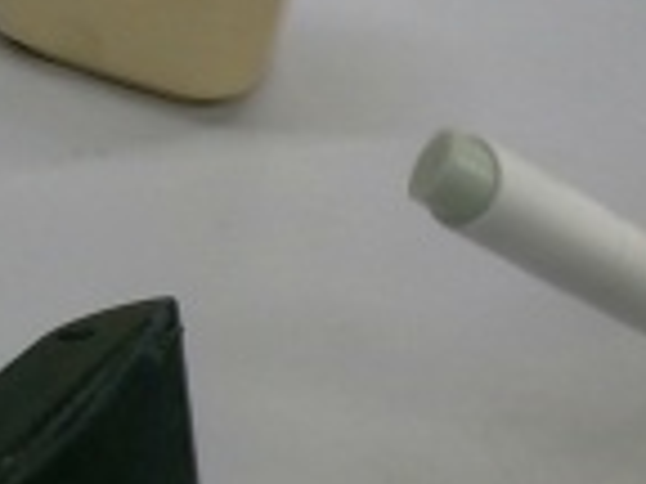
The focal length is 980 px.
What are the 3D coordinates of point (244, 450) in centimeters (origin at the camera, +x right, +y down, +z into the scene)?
(-1.5, 4.3, 20.5)

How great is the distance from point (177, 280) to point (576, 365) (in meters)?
0.105

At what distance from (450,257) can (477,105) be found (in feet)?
0.337

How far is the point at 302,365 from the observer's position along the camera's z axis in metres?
0.229

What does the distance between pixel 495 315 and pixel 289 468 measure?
84 millimetres

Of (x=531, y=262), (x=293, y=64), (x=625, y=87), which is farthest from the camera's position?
(x=625, y=87)

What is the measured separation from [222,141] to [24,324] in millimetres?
96

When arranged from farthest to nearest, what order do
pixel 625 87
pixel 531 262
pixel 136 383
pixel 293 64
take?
pixel 625 87 > pixel 293 64 > pixel 531 262 > pixel 136 383

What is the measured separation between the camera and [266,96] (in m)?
0.324

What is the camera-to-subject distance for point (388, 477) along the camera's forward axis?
0.208m

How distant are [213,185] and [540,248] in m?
0.162

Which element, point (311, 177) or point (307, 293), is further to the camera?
point (311, 177)

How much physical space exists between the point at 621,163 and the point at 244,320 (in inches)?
7.25

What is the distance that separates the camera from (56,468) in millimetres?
73

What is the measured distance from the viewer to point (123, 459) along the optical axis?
0.082 meters

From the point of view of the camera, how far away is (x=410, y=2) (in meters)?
0.424

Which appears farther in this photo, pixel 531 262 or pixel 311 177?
pixel 311 177

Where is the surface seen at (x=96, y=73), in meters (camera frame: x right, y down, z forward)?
(-0.063, -0.048, 0.300)

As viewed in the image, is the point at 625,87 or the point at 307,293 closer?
the point at 307,293

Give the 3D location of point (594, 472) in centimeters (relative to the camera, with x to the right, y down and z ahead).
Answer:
(6.5, 5.5, 22.4)

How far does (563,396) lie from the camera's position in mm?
243

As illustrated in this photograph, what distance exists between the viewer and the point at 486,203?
0.124 m

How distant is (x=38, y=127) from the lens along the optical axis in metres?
0.277
